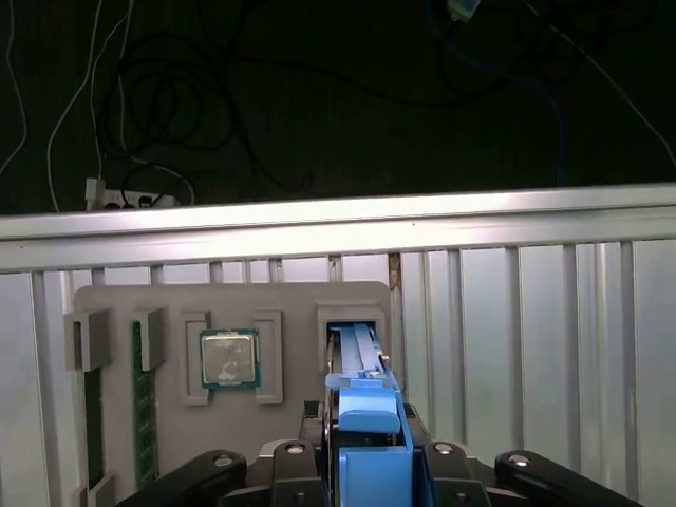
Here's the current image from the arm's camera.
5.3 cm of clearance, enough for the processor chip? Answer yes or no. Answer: yes
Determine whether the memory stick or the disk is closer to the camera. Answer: disk
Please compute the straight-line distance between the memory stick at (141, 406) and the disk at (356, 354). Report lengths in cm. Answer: 16.0
